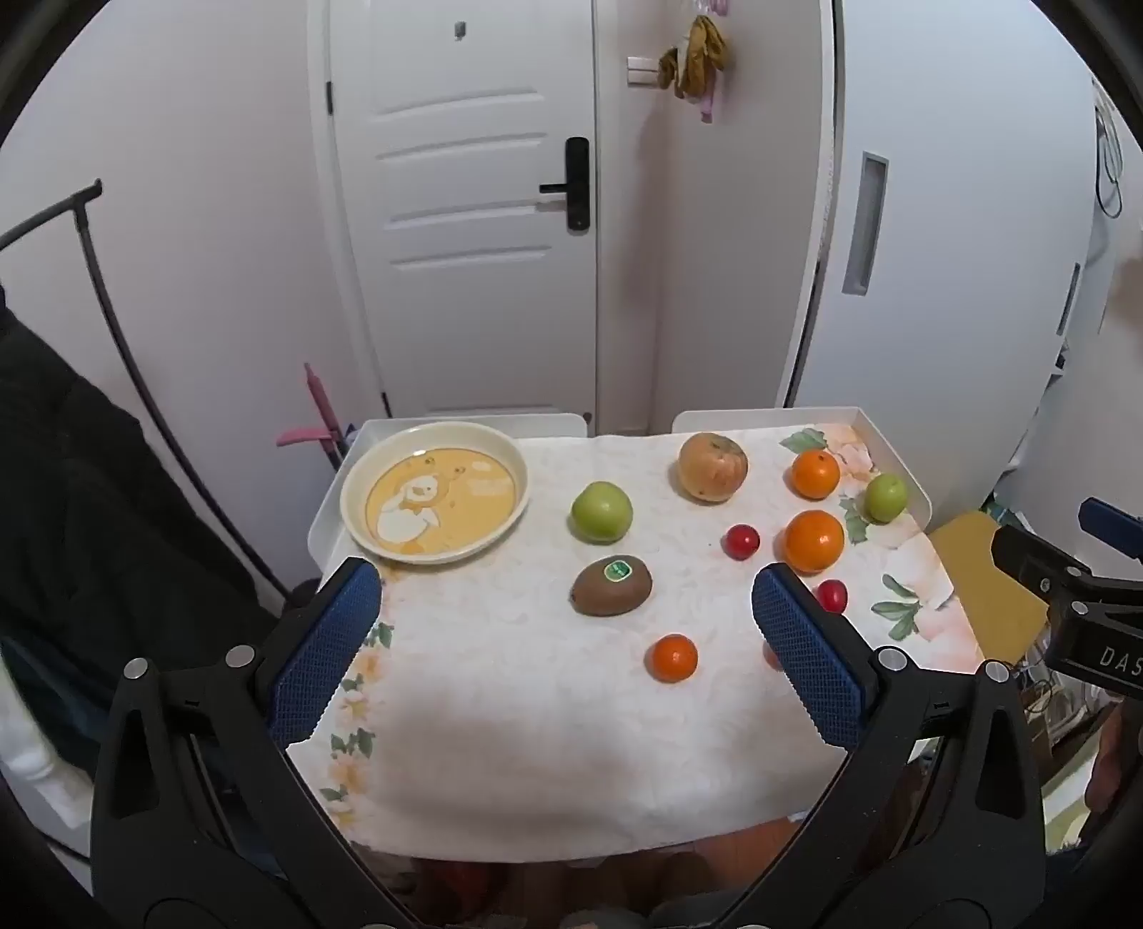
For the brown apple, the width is 7 cm.
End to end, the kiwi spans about 7 cm.
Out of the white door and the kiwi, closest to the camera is the kiwi.
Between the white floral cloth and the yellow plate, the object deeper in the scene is the yellow plate.
